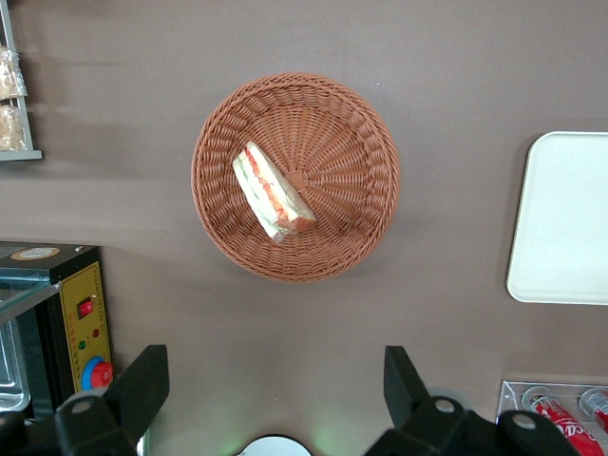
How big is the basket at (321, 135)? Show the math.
Actual span ≈ 29.0 cm
Opposite edges: (295, 73), (295, 281)
Apparent span = 281 - 73 = 208 px
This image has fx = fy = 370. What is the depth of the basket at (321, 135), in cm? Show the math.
Depth = focal length · actual span / apparent span = 370 · 29.0 / 208 = 51.6 cm
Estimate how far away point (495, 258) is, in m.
0.583
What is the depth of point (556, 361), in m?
0.622
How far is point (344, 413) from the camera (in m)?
0.673
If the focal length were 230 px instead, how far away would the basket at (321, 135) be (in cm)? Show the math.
Depth = focal length · actual span / apparent span = 230 · 29.0 / 208 = 32.1 cm
